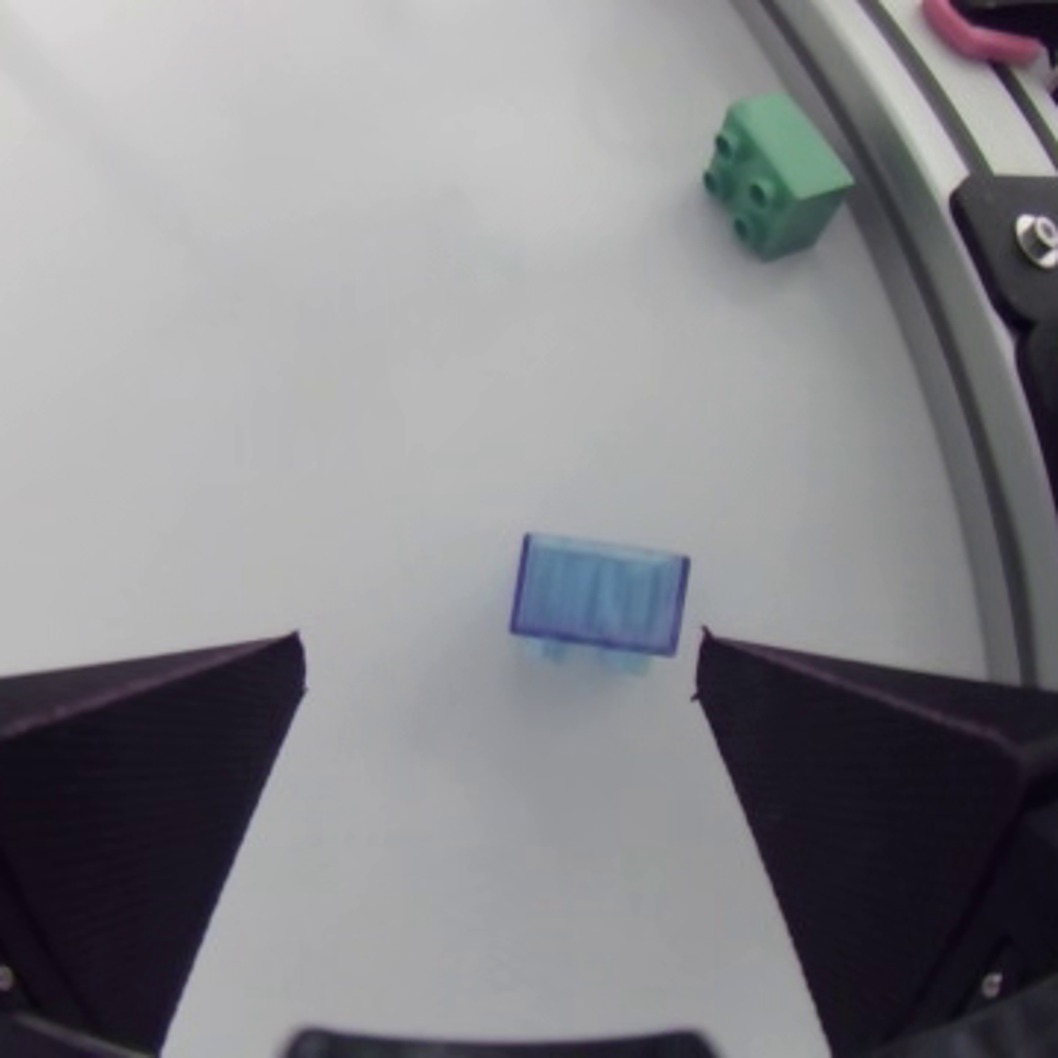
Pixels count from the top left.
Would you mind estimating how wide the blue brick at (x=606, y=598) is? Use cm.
2 cm

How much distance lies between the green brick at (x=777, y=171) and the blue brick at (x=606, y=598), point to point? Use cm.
10 cm

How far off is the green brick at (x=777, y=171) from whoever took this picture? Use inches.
5 in

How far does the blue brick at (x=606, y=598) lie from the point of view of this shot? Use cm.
12 cm

